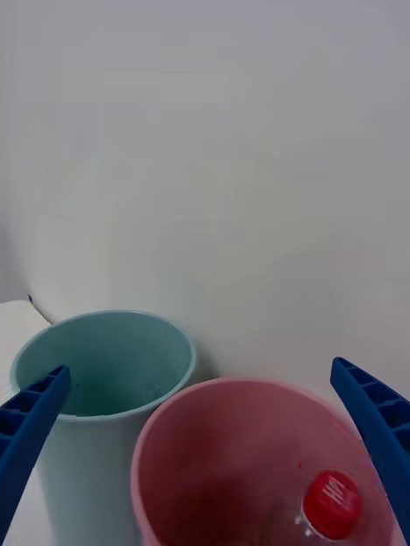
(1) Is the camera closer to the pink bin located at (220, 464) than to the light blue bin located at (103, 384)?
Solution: yes
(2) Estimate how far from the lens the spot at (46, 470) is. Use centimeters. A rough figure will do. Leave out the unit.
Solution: 30
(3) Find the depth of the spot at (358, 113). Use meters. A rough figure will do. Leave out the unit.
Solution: 0.21
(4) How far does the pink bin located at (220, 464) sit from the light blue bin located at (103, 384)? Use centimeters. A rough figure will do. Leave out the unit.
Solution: 17
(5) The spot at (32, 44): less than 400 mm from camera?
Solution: no
